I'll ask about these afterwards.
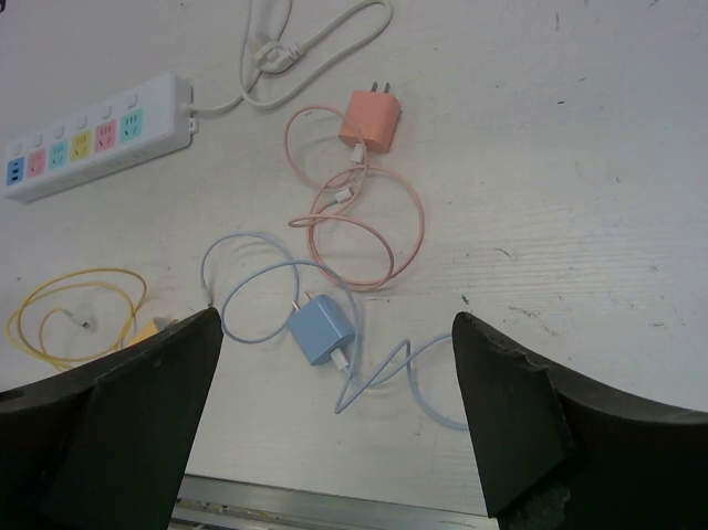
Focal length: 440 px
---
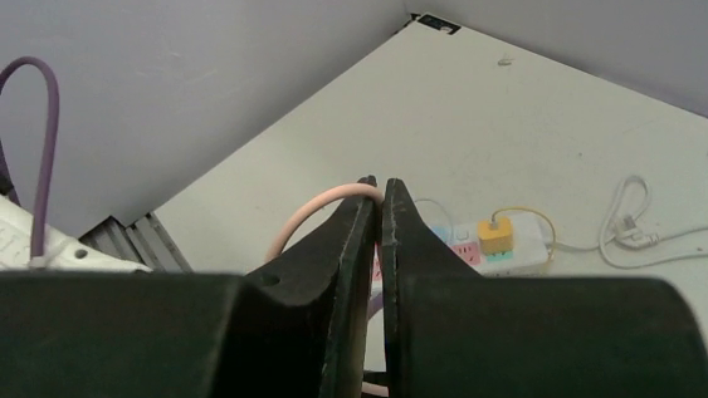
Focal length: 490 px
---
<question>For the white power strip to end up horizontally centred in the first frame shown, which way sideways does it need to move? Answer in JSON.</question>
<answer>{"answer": "right"}</answer>
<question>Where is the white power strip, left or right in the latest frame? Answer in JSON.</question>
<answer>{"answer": "left"}</answer>
